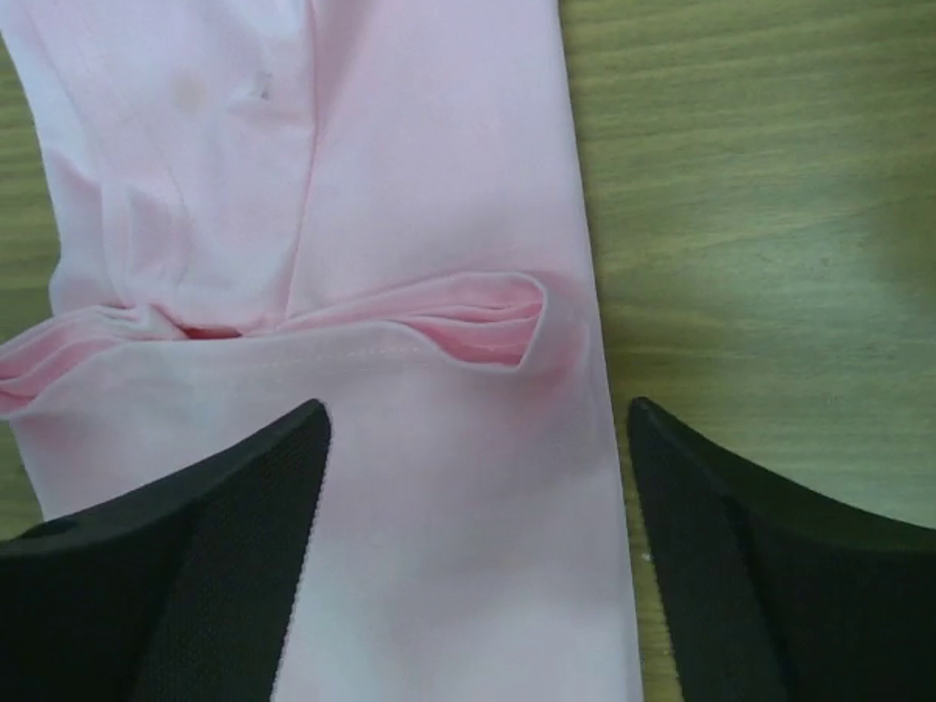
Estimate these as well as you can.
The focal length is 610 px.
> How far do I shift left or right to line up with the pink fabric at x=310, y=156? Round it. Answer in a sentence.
The off-center distance of the pink fabric at x=310, y=156 from the gripper centerline is 6 cm left.
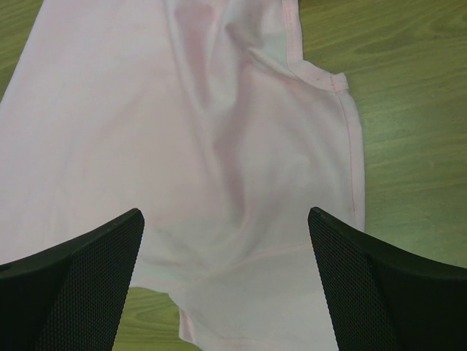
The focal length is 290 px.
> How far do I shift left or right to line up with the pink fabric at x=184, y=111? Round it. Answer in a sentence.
The off-center distance of the pink fabric at x=184, y=111 from the gripper centerline is 4 cm left.
